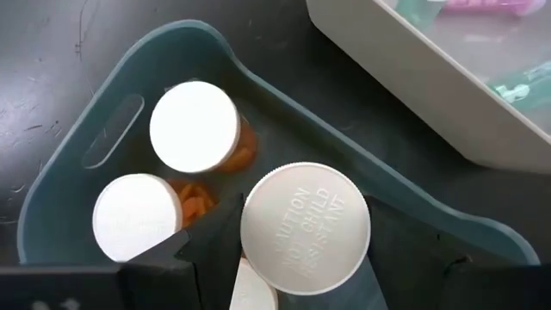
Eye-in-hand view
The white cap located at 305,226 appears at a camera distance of 9.8 cm.
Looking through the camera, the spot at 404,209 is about 16.6 cm away.
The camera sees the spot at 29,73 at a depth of 22.5 cm.
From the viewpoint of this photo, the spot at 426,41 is 11.3 cm away.
